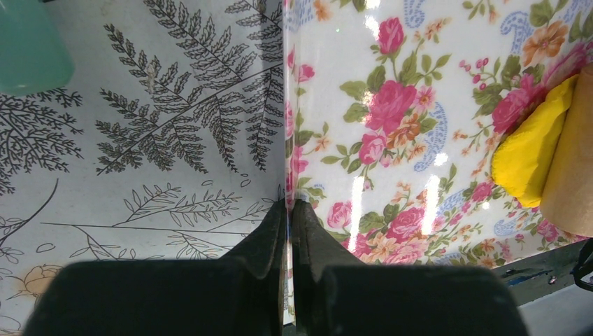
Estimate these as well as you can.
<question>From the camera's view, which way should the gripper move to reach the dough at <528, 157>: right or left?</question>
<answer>Right.</answer>
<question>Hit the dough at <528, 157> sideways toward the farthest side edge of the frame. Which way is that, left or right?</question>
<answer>Left.</answer>
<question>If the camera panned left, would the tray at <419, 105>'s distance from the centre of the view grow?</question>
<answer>Yes.</answer>
